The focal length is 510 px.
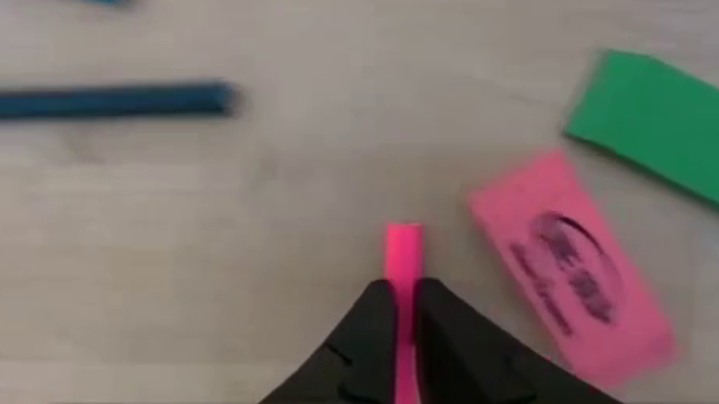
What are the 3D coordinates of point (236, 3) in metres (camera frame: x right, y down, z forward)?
(-0.027, -0.043, 0.111)

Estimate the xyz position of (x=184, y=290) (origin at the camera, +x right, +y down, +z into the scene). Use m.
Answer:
(-0.040, 0.020, 0.116)

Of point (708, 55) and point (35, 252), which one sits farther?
point (35, 252)

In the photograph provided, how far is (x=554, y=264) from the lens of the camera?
104 mm

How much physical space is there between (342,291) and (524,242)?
40 mm

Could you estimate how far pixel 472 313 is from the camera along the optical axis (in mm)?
86

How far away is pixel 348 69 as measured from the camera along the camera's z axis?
10.8 cm

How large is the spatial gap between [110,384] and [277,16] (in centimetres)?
9.4

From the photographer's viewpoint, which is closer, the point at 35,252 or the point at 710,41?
the point at 710,41

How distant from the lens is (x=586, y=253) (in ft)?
0.336

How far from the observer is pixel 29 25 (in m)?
0.117

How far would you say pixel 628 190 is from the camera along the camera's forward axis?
0.102 metres

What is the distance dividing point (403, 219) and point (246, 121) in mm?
40

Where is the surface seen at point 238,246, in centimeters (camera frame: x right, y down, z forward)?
(-2.7, 1.0, 11.4)

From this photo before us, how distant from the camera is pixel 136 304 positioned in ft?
0.385

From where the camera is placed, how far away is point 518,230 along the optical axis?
0.342ft

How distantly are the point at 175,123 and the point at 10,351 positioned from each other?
0.233 feet

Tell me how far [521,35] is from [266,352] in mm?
87

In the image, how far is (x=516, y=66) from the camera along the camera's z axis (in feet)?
0.342
